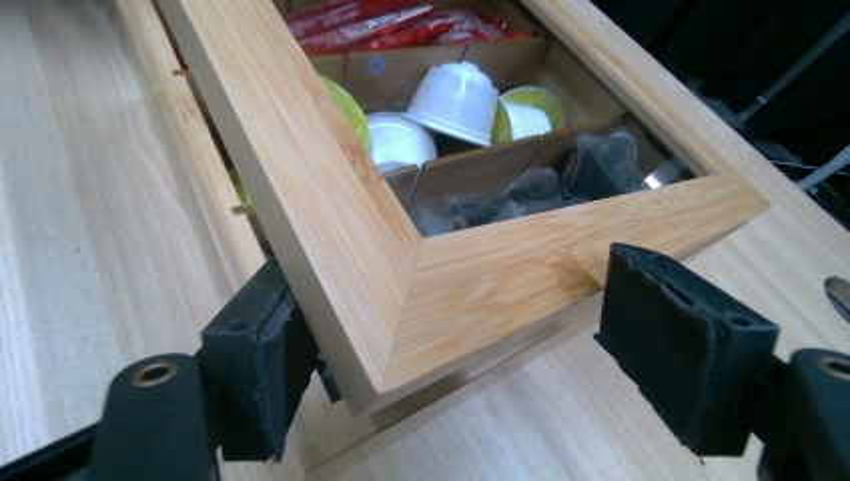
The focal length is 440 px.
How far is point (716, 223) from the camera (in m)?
0.177
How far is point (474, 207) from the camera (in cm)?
19.5
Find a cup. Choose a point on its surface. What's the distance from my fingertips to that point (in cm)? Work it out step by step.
Where the fingertips would meet: at (458, 265), depth: about 11.2 cm
Cup: at (452, 105), depth: about 21.0 cm
Forward = object depth - fingertip depth = 21.0 - 11.2 = 9.8 cm
Right of the fingertips: about 0.5 cm
Down from the fingertips: about -7.2 cm
Total distance = sqrt(forward^2 + right^2 + down^2) = sqrt(9.8^2 + 0.5^2 + (-7.2)^2) = 12.2 cm
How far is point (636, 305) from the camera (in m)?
0.085
